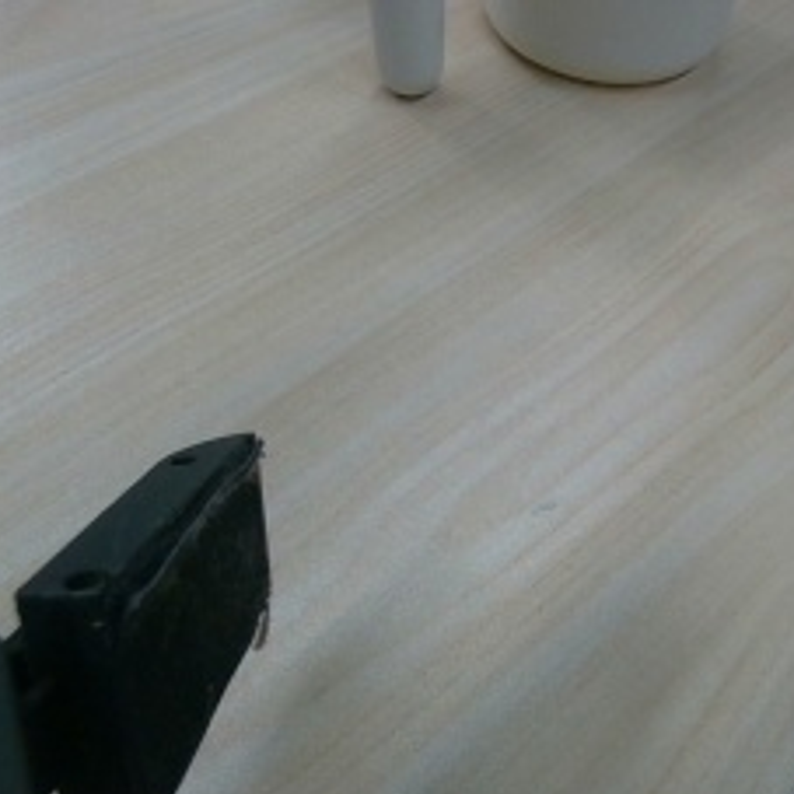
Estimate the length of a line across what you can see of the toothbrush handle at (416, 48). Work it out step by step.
True span ≈ 1.6 cm
Edge pixels: (376, 48), (442, 48)
Span in the image = 442 − 376 = 66 px
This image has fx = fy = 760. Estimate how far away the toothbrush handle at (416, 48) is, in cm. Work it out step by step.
Depth = focal length × true span / span in the image = 760 × 1.6 / 66 = 18.4 cm
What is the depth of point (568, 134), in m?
0.196
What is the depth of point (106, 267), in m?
0.162
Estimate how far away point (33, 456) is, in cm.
13.7
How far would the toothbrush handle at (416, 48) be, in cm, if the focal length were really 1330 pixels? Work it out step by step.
Depth = focal length × true span / span in the image = 1330 × 1.6 / 66 = 32.2 cm
